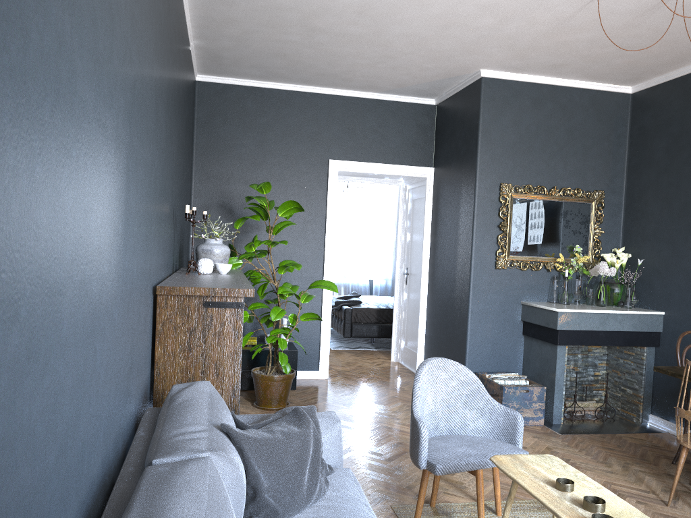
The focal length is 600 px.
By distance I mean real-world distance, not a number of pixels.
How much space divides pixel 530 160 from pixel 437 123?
4.19 ft

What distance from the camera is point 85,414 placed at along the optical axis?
1.43m

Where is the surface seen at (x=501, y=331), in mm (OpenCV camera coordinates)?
(1412, 572, 5431)

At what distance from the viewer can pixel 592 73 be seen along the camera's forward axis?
5208 millimetres

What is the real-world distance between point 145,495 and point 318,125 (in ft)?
16.8

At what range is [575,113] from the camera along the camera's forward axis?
548 cm

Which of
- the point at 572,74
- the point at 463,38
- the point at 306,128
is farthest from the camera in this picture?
the point at 306,128

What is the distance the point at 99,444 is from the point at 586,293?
4707 millimetres

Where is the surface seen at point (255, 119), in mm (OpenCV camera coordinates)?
(-905, -1495, 6009)

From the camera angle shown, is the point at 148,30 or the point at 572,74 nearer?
the point at 148,30

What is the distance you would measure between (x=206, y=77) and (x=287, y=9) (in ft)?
6.59

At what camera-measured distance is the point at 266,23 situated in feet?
14.4

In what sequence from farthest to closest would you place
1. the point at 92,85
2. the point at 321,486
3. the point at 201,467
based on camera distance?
1. the point at 321,486
2. the point at 201,467
3. the point at 92,85

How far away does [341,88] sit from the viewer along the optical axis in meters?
6.11

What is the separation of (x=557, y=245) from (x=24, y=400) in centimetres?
516

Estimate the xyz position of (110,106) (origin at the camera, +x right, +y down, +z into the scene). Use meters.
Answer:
(-0.62, -0.43, 1.58)

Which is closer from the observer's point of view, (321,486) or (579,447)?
(321,486)

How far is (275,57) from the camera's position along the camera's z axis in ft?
17.0

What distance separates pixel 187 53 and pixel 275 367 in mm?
2591

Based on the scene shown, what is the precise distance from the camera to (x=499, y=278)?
5.40m

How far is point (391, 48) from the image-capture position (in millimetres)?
4813

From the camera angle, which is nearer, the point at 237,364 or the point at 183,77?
the point at 237,364

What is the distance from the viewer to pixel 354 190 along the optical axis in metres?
10.9
